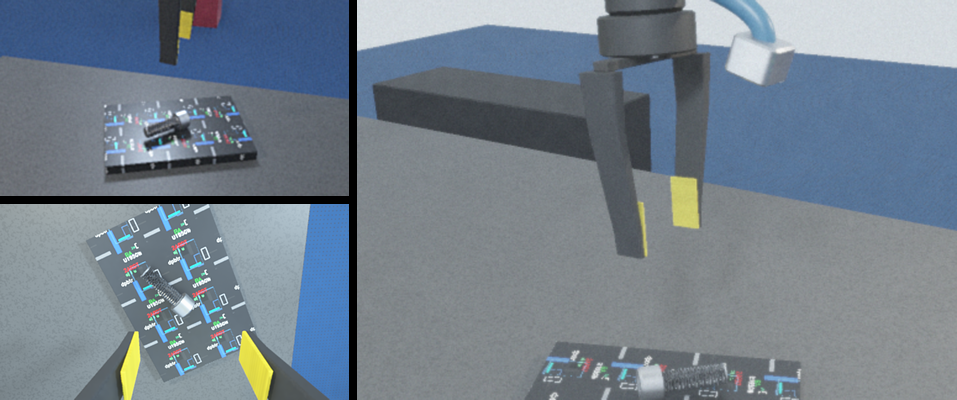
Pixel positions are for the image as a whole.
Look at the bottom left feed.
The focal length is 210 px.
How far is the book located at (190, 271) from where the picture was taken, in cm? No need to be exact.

24 cm

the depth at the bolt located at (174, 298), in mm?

225 mm

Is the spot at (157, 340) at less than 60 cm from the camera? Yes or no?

yes

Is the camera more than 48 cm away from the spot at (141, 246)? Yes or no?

no

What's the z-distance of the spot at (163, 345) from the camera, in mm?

260 mm

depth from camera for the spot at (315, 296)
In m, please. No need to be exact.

0.96 m

